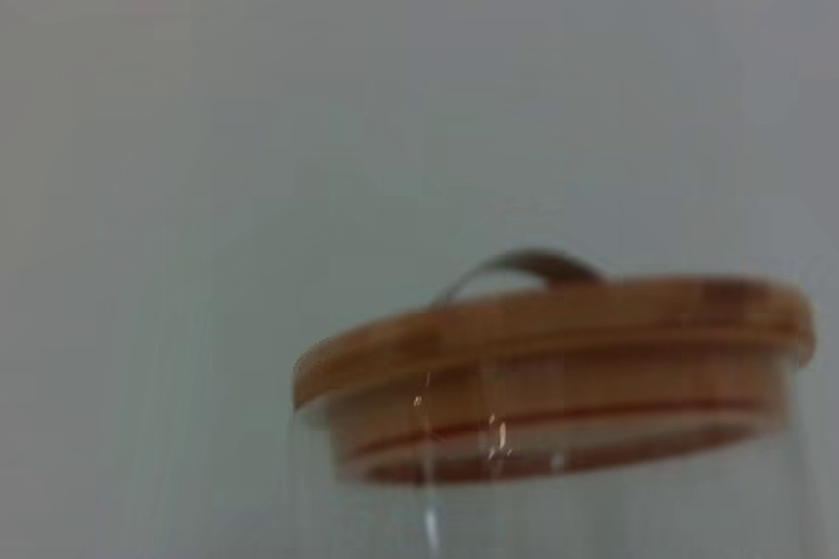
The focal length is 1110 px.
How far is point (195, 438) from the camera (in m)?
0.43
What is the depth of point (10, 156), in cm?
45.1
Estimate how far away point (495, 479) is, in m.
0.35
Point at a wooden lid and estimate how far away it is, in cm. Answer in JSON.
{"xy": [588, 372], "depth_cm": 26.6}
